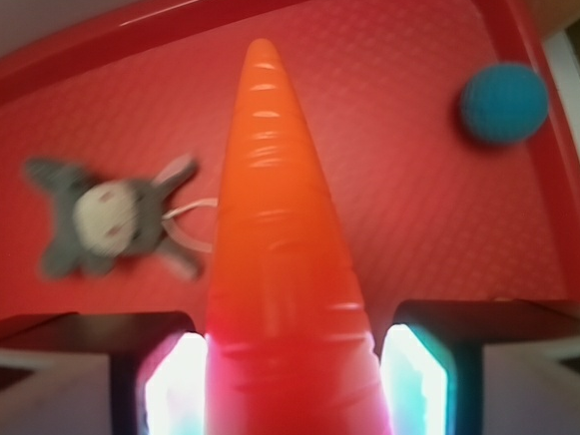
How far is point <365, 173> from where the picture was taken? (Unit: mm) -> Around 161mm.
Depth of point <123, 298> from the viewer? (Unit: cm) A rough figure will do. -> I'd estimate 16cm.
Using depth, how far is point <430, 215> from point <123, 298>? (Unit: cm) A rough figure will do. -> My estimate is 16cm.
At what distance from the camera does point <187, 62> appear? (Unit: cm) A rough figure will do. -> Maybe 15cm.
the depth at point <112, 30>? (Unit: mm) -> Its depth is about 147mm.
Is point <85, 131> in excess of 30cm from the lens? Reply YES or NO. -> NO
